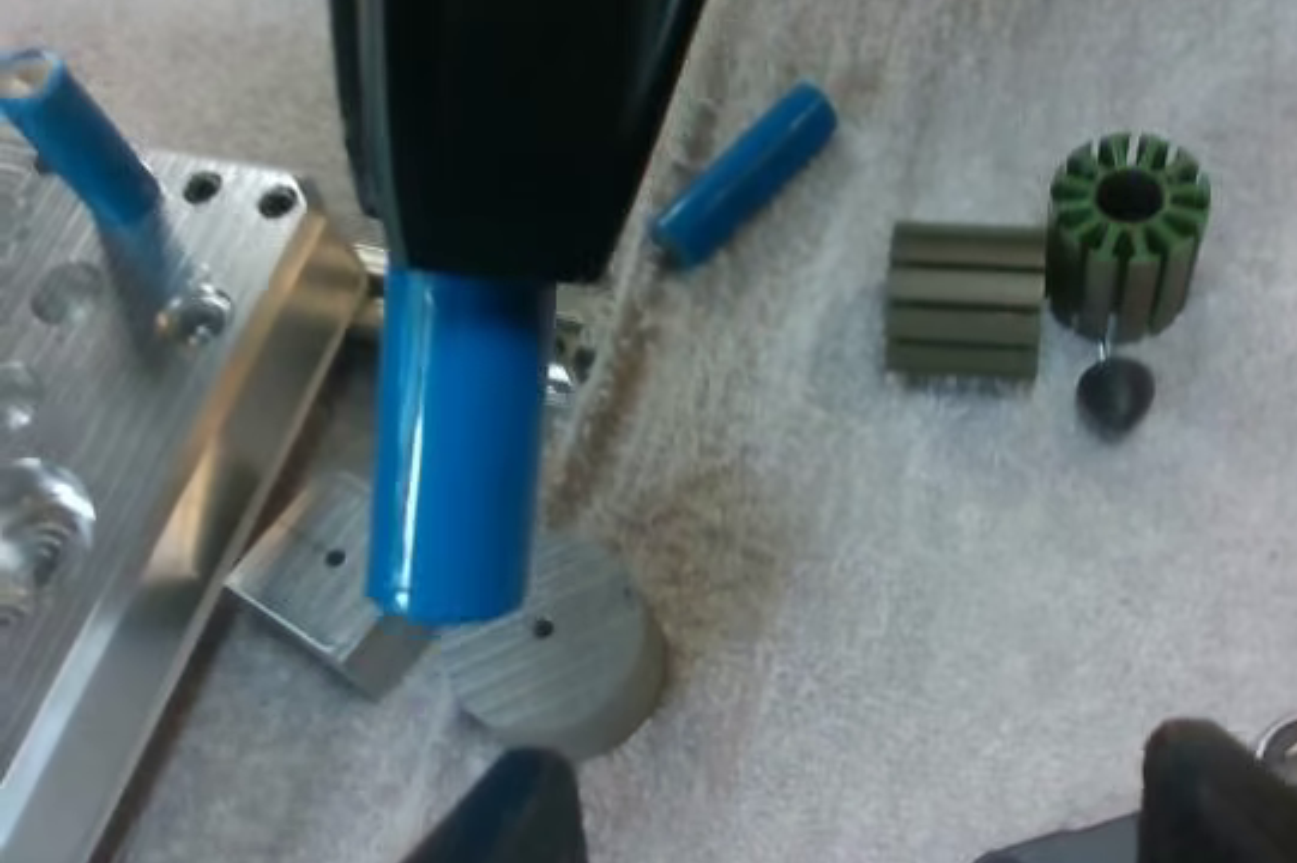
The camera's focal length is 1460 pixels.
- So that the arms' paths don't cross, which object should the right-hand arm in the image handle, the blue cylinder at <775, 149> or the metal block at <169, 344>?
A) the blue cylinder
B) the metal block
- A
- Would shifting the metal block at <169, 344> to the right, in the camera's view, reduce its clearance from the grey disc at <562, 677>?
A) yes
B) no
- A
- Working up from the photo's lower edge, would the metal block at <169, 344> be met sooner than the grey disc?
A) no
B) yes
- A
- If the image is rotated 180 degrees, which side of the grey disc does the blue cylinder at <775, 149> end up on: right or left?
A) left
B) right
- A
